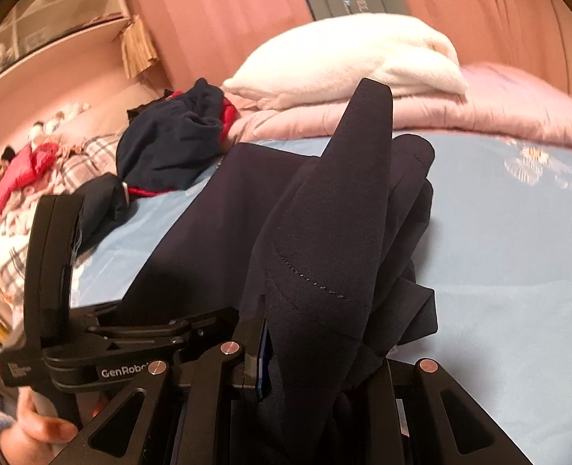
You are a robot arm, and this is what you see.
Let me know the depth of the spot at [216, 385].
58 mm
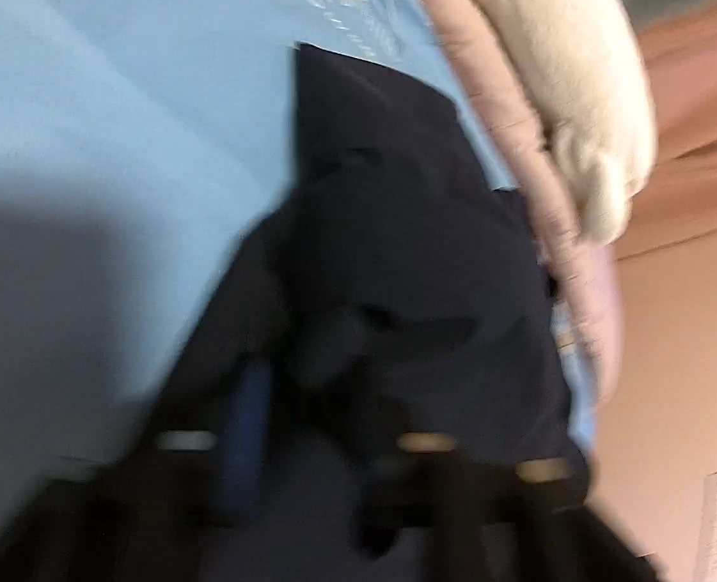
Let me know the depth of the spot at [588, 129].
379 mm
